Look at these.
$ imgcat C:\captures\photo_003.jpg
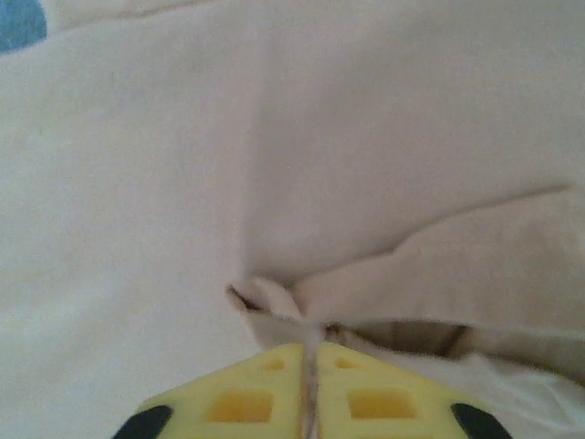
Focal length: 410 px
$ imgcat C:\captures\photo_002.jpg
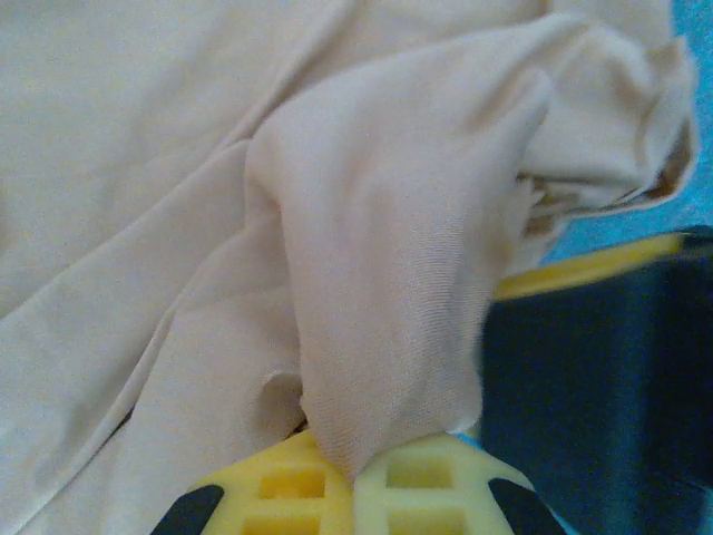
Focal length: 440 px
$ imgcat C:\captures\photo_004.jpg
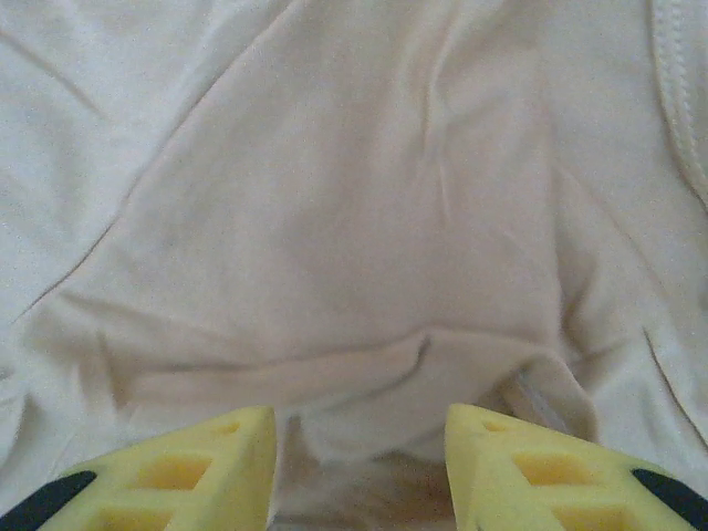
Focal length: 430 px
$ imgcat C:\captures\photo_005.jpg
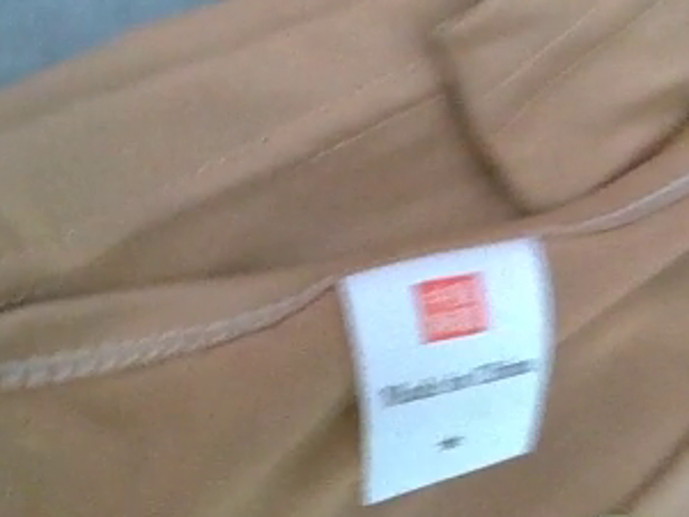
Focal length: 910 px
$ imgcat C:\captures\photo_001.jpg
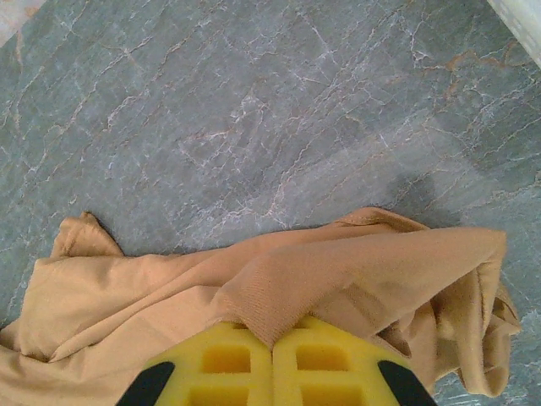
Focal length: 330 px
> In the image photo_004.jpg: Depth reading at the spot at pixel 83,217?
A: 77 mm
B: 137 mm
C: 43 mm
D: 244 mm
B
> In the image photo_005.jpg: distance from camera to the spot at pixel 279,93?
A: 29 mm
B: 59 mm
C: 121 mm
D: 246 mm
C
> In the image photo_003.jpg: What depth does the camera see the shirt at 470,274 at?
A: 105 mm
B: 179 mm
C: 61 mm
A
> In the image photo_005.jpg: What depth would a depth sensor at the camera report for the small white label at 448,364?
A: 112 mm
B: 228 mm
A
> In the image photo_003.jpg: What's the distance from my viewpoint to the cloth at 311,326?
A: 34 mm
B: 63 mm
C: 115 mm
C
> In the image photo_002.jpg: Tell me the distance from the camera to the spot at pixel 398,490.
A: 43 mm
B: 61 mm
B
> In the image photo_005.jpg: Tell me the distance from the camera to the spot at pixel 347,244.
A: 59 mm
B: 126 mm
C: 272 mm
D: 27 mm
B
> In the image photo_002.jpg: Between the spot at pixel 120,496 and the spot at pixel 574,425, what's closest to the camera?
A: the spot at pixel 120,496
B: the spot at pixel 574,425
B
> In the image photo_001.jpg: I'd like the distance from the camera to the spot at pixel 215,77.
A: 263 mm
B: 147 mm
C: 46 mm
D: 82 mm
A
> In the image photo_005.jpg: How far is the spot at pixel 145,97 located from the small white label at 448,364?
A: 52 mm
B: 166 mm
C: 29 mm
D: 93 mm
A
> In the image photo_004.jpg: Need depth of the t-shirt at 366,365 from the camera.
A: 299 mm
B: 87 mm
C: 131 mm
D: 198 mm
C
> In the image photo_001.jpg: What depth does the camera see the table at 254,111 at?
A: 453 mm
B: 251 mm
B
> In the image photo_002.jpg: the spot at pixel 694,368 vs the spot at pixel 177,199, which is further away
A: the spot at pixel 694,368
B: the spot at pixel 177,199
B
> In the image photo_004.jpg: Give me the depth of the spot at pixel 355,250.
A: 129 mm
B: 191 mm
A
